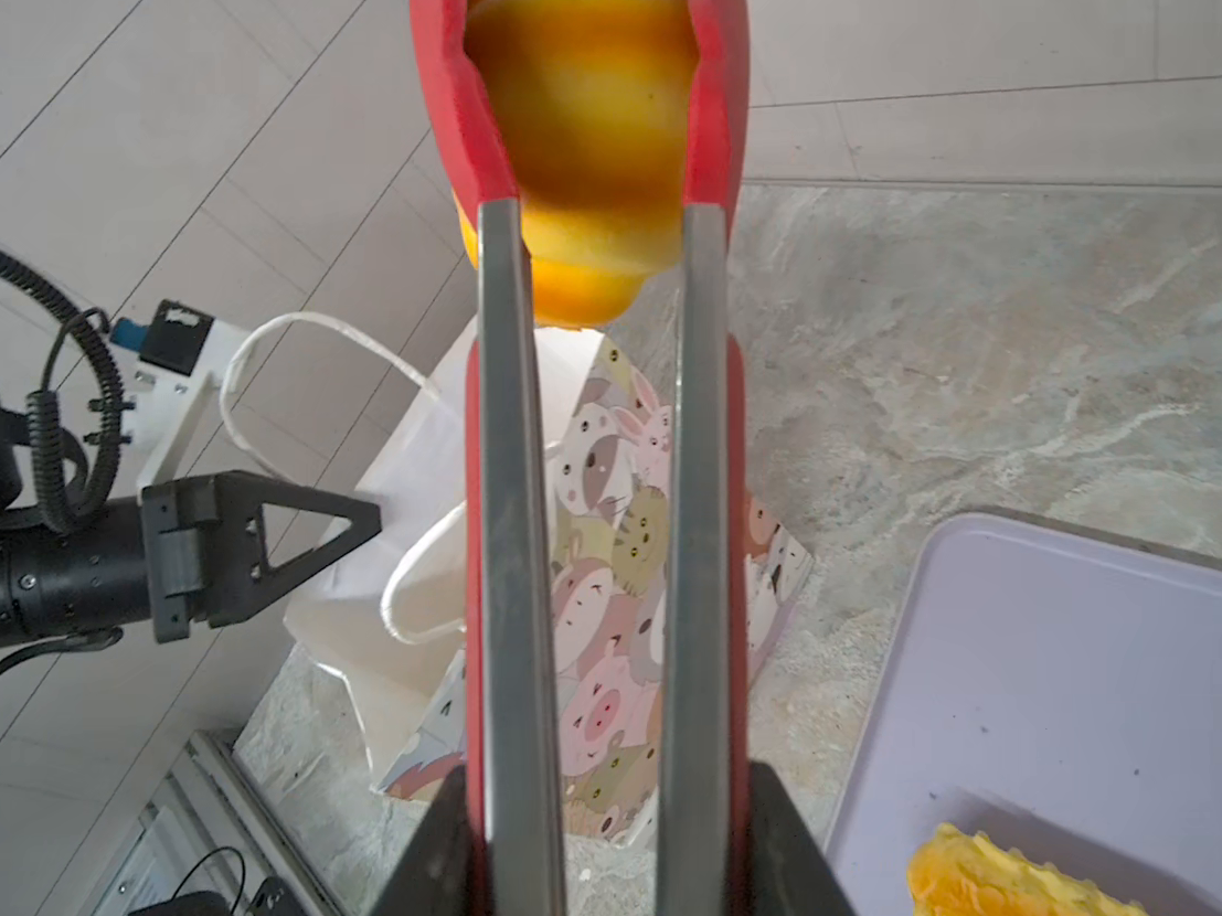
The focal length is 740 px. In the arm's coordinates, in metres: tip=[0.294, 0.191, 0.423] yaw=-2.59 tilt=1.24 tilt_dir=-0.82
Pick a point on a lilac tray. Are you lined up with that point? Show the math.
Lilac tray: at (1196, 703)
Going straight down, the gripper lands at: (599, 812)
Gap right in the picture ≈ 0.124 m
Gap up in the picture ≈ 0.109 m
Picture right, in the arm's axes = (cos(yaw), sin(yaw)) = (cos(-2.59), sin(-2.59)) = (-0.852, -0.524)
Picture up, in the arm's axes = (-sin(yaw), cos(yaw)) = (0.524, -0.852)
Move = gap right × picture right + gap up × picture up = 0.124 × (-0.852, -0.524) + 0.109 × (0.524, -0.852) = (-0.049, -0.158) m
New position = tip + move = (0.294, 0.191) + (-0.049, -0.158) = (0.245, 0.033) m
Distance to move = √((-0.049)² + (-0.158)²) = 0.165 m
Lined up (within 0.02 m)? 0.165 ≥ 0.02, so no
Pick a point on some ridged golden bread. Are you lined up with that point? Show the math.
Ridged golden bread: at (580, 49)
Going straight down, the gripper lands at: (599, 812)
Gap right in the picture ≈ 0.020 m (measured parallel to the ground, though from here the point appears left of the landing spot)
Gap up in the picture ≈ 0.093 m
Picture right, in the arm's axes = (cos(yaw), sin(yaw)) = (cos(-2.59), sin(-2.59)) = (-0.852, -0.524)
Picture up, in the arm's axes = (-sin(yaw), cos(yaw)) = (0.524, -0.852)
Move = gap right × picture right + gap up × picture up = 0.020 × (-0.852, -0.524) + 0.093 × (0.524, -0.852) = (0.032, -0.090) m
New position = tip + move = (0.294, 0.191) + (0.032, -0.090) = (0.326, 0.101) m
Distance to move = √(0.032² + (-0.090)²) = 0.096 m
Lined up (within 0.02 m)? 0.096 ≥ 0.02, so no
